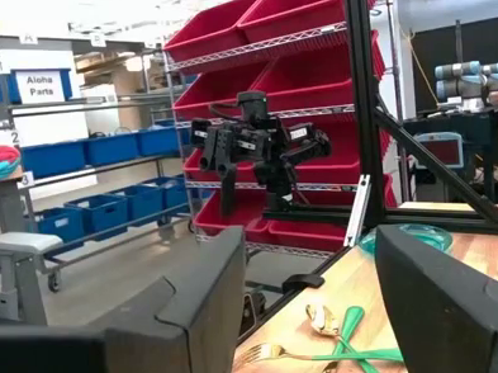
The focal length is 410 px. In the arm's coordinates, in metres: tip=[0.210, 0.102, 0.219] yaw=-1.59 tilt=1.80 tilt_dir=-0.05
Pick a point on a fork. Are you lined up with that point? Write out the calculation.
Fork: at (264, 352)
Going straight down, the gripper lands: below the picture
Offset right in the picture ≈ -0.051 m
Offset up in the picture ≈ 0.309 m
Picture right, in the arm's axes = (cos(yaw), sin(yaw)) = (cos(-1.59), sin(-1.59)) = (-0.019, -1.000)
Picture up, in the arm's axes = (-sin(yaw), cos(yaw)) = (1.000, -0.019)
Move = offset right × picture right + offset up × picture up = -0.051 × (-0.019, -1.000) + 0.309 × (1.000, -0.019) = (0.310, 0.045) m
Target = tip + move = (0.210, 0.102) + (0.310, 0.045) = (0.520, 0.147) m
Length of the move = √(0.310² + 0.045²) = 0.313 m
Lined up (within 0.02 m)? 0.313 ≥ 0.02, so no
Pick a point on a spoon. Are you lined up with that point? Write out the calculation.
Spoon: at (323, 319)
Going straight down, the gripper lands: below the picture
Offset right in the picture ≈ 0.020 m
Offset up in the picture ≈ 0.352 m
Picture right, in the arm's axes = (cos(yaw), sin(yaw)) = (cos(-1.59), sin(-1.59)) = (-0.019, -1.000)
Picture up, in the arm's axes = (-sin(yaw), cos(yaw)) = (1.000, -0.019)
Move = offset right × picture right + offset up × picture up = 0.020 × (-0.019, -1.000) + 0.352 × (1.000, -0.019) = (0.352, -0.027) m
Target = tip + move = (0.210, 0.102) + (0.352, -0.027) = (0.562, 0.075) m
Length of the move = √(0.352² + (-0.027)²) = 0.353 m
Lined up (within 0.02 m)? 0.353 ≥ 0.02, so no
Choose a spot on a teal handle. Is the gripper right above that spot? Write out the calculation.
Teal handle: at (354, 314)
Going straight down, the gripper lands: below the picture
Offset right in the picture ≈ 0.058 m
Offset up in the picture ≈ 0.368 m
Picture right, in the arm's axes = (cos(yaw), sin(yaw)) = (cos(-1.59), sin(-1.59)) = (-0.019, -1.000)
Picture up, in the arm's axes = (-sin(yaw), cos(yaw)) = (1.000, -0.019)
Move = offset right × picture right + offset up × picture up = 0.058 × (-0.019, -1.000) + 0.368 × (1.000, -0.019) = (0.367, -0.065) m
Target = tip + move = (0.210, 0.102) + (0.367, -0.065) = (0.577, 0.037) m
Length of the move = √(0.367² + (-0.065)²) = 0.373 m
Lined up (within 0.02 m)? 0.373 ≥ 0.02, so no
